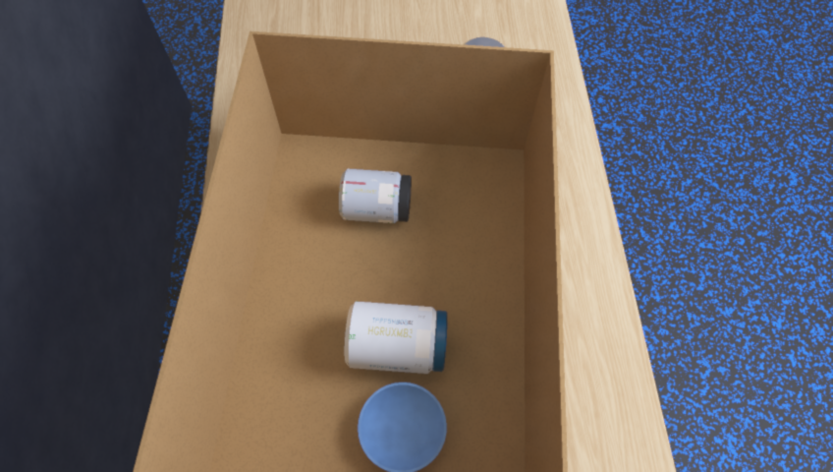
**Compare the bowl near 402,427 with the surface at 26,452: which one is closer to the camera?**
the bowl near 402,427

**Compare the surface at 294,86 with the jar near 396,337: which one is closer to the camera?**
the jar near 396,337

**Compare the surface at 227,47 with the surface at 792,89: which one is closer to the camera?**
the surface at 227,47

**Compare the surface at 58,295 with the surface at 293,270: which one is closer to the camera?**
the surface at 293,270

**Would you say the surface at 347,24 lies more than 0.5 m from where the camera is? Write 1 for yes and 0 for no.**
1

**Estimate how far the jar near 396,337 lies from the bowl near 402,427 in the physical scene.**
0.122 m

